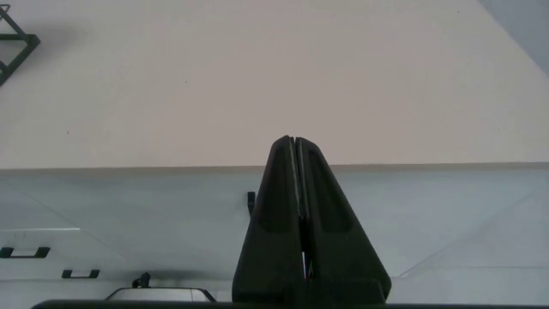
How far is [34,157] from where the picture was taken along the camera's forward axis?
0.341 m

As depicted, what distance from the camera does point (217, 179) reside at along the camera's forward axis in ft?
1.236

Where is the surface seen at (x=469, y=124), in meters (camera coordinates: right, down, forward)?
(0.262, -0.042, 0.369)

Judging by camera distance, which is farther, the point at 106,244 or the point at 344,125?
the point at 106,244

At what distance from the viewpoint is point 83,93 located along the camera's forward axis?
40.8 centimetres

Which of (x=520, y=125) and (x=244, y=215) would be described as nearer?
(x=520, y=125)

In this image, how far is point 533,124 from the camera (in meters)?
0.365

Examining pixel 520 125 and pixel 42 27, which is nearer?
pixel 520 125

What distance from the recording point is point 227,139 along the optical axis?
1.186ft

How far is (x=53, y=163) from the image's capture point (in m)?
0.337

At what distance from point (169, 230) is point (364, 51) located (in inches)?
19.24

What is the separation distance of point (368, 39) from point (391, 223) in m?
0.329

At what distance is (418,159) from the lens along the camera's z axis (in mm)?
340

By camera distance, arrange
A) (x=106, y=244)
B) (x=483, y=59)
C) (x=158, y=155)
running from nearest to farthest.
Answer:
(x=158, y=155) → (x=483, y=59) → (x=106, y=244)

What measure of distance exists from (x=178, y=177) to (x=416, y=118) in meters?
0.328

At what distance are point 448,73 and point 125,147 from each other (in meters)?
0.479

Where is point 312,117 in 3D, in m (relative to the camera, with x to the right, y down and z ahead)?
(0.054, -0.053, 0.382)

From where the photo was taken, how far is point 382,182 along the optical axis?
1.225 feet

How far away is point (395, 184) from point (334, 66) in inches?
8.01

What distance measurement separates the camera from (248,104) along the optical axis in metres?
0.397

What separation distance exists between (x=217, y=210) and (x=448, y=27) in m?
0.526

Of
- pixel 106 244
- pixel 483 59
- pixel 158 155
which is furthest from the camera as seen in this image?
pixel 106 244

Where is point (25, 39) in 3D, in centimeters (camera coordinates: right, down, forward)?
(-42.9, -20.3, 47.8)
